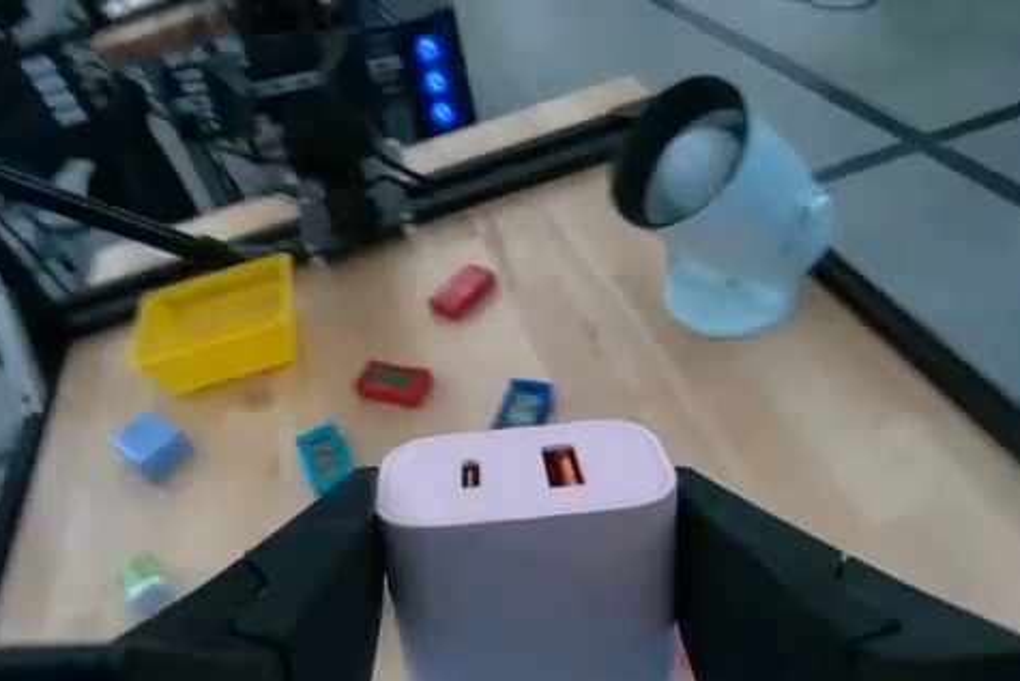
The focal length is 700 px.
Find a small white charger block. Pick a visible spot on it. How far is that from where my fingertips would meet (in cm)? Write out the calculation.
Where the fingertips would meet: pixel (533, 502), depth: about 10.9 cm
Small white charger block: pixel (527, 514), depth: about 8.6 cm
Ahead = object depth - fingertip depth = 8.6 - 10.9 = -2.3 cm
Right of the fingertips: about -0.3 cm
Down from the fingertips: about -0.2 cm
Total distance = sqrt(ahead^2 + right^2 + down^2) = sqrt((-2.3)^2 + (-0.3)^2 + (-0.2)^2) = 2.3 cm
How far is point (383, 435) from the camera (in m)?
0.57
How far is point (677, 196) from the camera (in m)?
0.50
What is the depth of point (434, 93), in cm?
253.0
